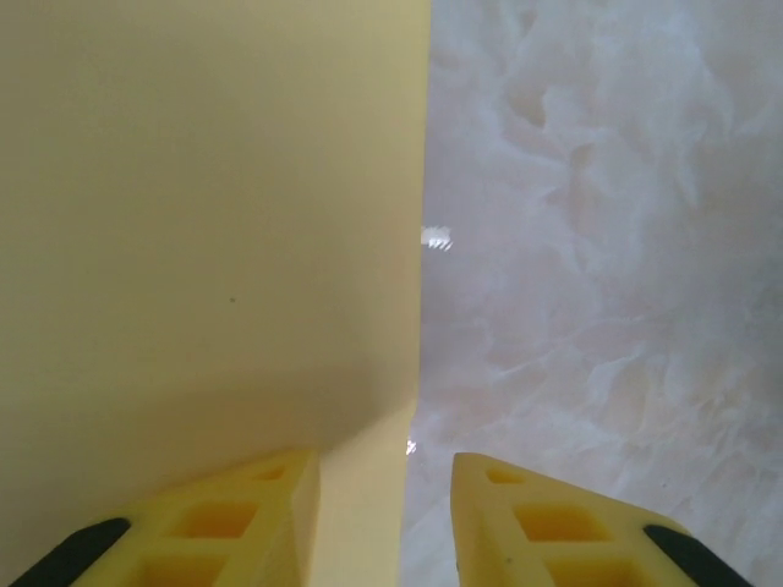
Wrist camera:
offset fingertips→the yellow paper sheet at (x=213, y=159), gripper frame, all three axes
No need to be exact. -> Left: 3 cm; up: 6 cm; forward: 1 cm
